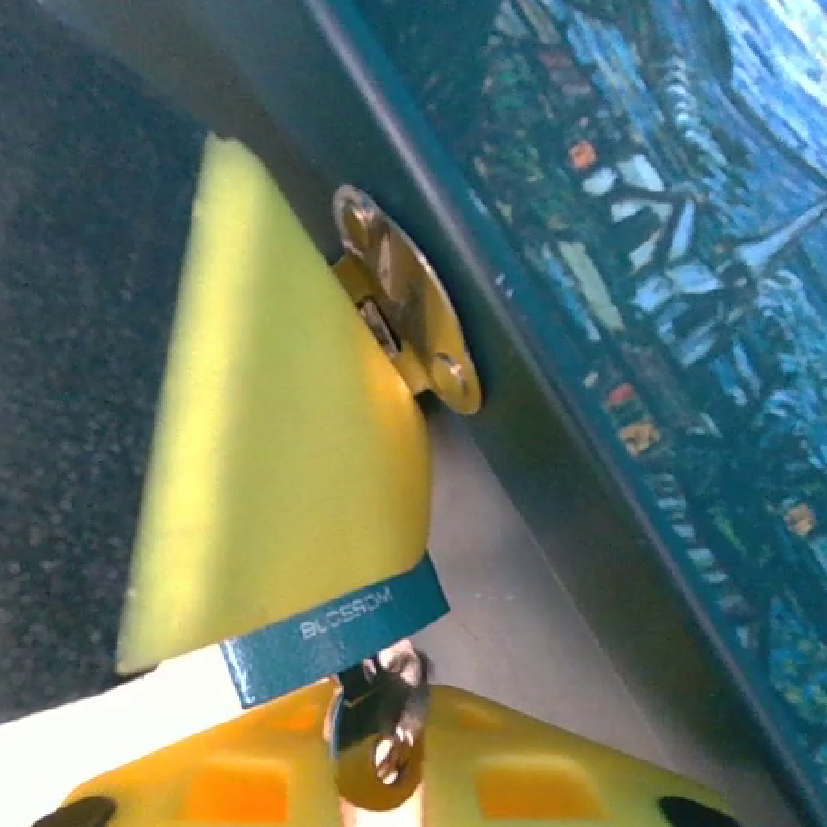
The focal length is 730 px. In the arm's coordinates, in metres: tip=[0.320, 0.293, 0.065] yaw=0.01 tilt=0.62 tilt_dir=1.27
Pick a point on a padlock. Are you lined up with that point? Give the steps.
Padlock: pixel (380, 744)
Where the gripper would land if it went straight down: (381, 720)
Offset right in the picture ≈ -0.003 m
Offset up in the picture ≈ 0.001 m
Picture right, in the arm's axes = (cos(yaw), sin(yaw)) = (cos(0.01), sin(0.01)) = (1.000, 0.010)
Picture up, in the arm's axes = (-sin(yaw), cos(yaw)) = (-0.010, 1.000)
Move = offset right × picture right + offset up × picture up = -0.003 × (1.000, 0.010) + 0.001 × (-0.010, 1.000) = (-0.003, 0.001) m
New position = tip + move = (0.320, 0.293) + (-0.003, 0.001) = (0.317, 0.294) m
Distance to move = √((-0.003)² + 0.001²) = 0.003 m
Lined up (within 0.02 m)? 0.003 < 0.02, so yes
